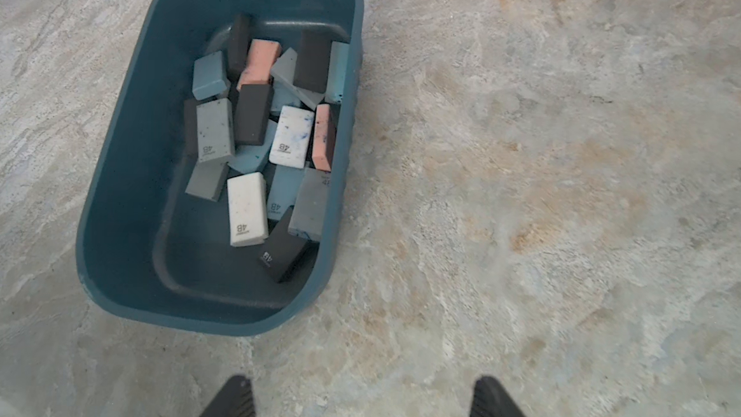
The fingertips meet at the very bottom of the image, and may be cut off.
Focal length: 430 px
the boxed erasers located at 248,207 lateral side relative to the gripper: Left
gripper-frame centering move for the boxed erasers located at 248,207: Left: 8.3 cm / down: 7.5 cm
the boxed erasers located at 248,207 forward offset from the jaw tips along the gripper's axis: 19.0 cm
